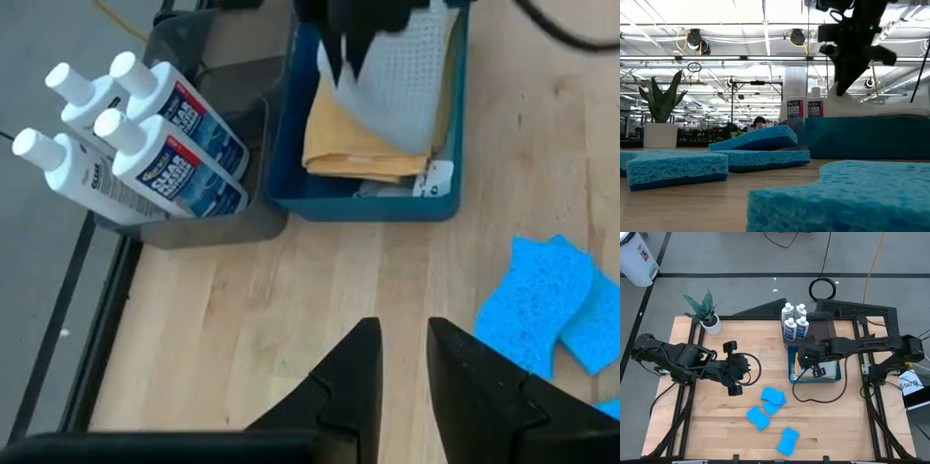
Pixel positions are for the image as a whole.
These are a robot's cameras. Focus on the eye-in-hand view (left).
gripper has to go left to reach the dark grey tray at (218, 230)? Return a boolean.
True
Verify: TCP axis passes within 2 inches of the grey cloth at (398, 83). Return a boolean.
False
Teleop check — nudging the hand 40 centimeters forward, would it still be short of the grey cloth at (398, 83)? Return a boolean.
False
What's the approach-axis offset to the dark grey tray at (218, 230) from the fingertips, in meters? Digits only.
0.346
